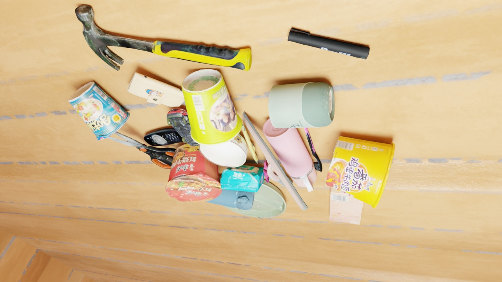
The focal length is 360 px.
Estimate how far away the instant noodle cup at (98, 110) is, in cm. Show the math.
Edges: (82, 86), (116, 132)
Physical size ≈ 13.2 cm
Apparent size = √((116 - 82)² + (132 - 86)²) = 57 px
Depth = focal length · physical size / apparent size = 360 · 13.2 / 57 = 83.4 cm
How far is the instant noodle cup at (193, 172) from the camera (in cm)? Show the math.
Edges: (193, 145), (193, 201)
Physical size ≈ 14.0 cm
Apparent size = 201 - 145 = 56 px
Depth = focal length · physical size / apparent size = 360 · 14.0 / 56 = 90.0 cm
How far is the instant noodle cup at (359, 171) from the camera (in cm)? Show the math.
Edges: (392, 143), (374, 207)
Physical size ≈ 13.7 cm
Apparent size = √((392 - 374)² + (207 - 143)²) = 66 px
Depth = focal length · physical size / apparent size = 360 · 13.7 / 66 = 74.7 cm
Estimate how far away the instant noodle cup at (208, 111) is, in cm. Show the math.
Edges: (204, 69), (218, 143)
Physical size ≈ 15.0 cm
Apparent size = √((218 - 204)² + (143 - 69)²) = 75 px
Depth = focal length · physical size / apparent size = 360 · 15.0 / 75 = 72.0 cm
